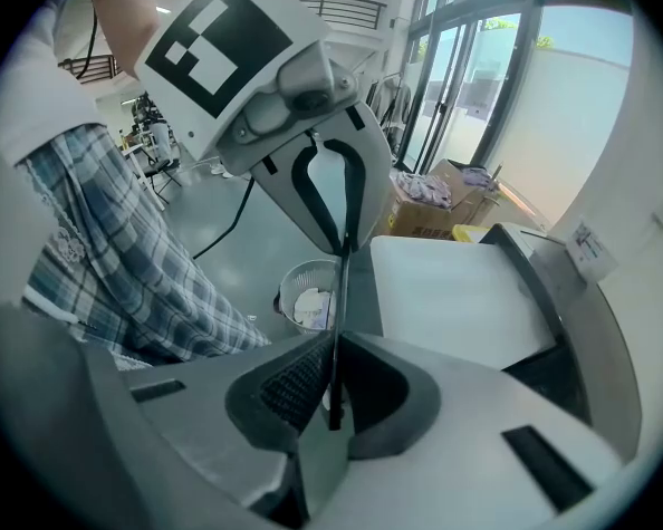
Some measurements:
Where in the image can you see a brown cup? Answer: This image doesn't seem to have a brown cup in it.
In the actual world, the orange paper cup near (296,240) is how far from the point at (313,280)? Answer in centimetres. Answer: This image doesn't seem to have an orange paper cup in it.
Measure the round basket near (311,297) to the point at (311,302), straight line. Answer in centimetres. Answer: Approx. 3.2 cm
